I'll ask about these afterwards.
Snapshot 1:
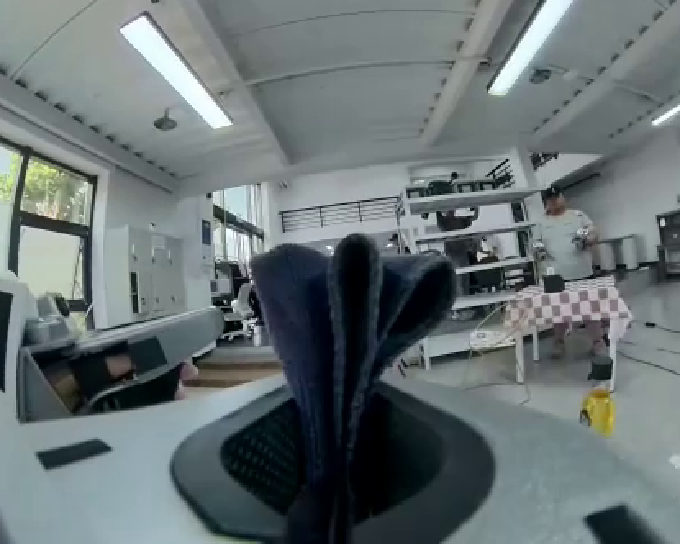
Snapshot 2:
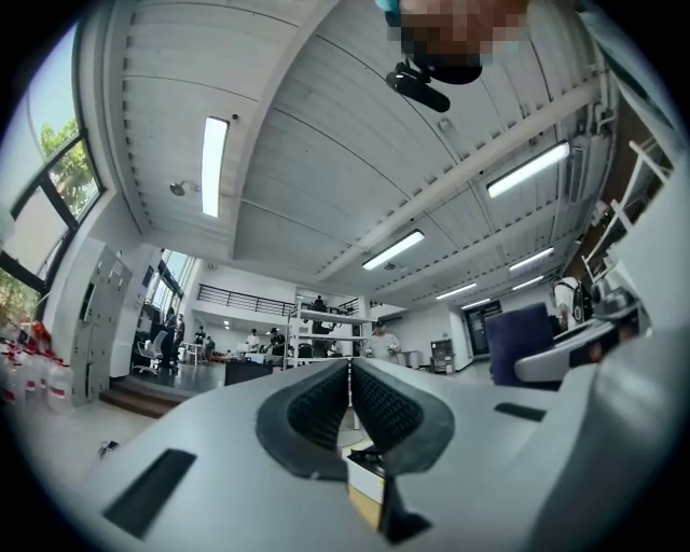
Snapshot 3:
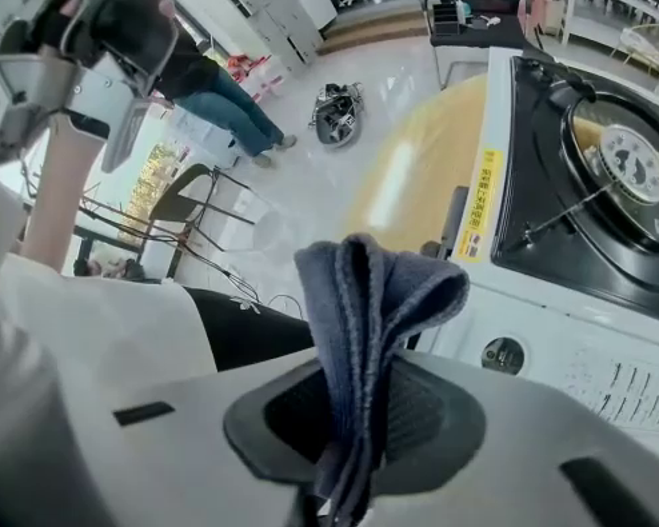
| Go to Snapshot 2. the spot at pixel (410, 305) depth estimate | 5.40 m |
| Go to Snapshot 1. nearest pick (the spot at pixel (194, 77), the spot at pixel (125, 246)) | the spot at pixel (194, 77) |
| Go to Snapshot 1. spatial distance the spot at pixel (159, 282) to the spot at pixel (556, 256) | 4.01 m |
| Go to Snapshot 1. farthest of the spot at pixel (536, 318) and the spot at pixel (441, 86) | the spot at pixel (441, 86) |
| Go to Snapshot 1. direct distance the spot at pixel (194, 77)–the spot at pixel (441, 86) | 2.26 m |
